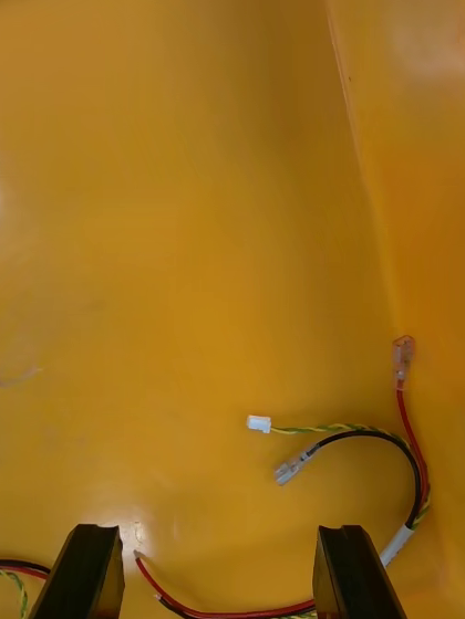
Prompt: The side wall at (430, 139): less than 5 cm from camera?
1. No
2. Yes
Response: 1. No

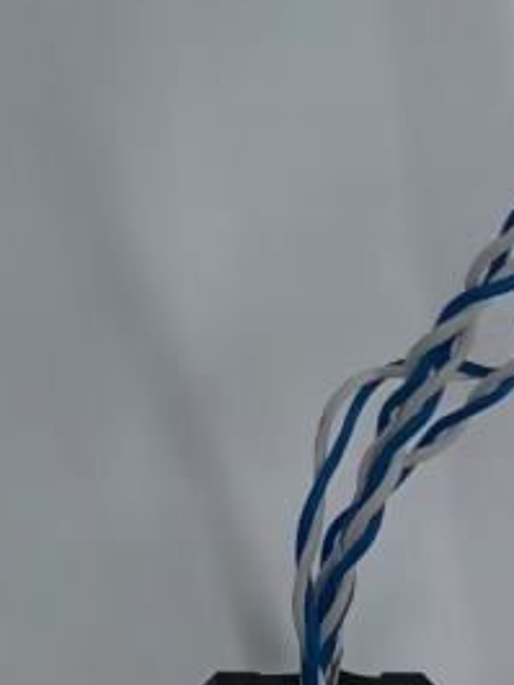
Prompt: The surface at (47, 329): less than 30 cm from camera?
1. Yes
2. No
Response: 1. Yes

